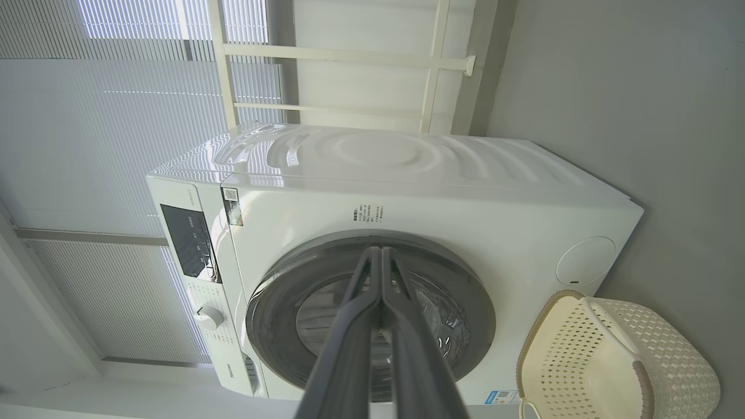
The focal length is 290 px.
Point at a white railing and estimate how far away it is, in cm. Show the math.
Position in the image: (435, 63)
Edges: (217, 66), (473, 66)
Size in pixels = 473 - 217 = 256 px
Real size ≈ 92.7 cm
Distance from the camera = focal length · real size / size in pixels = 290 · 92.7 / 256 = 105.0 cm
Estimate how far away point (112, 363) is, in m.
1.941
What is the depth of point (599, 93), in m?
0.558
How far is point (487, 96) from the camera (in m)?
1.042
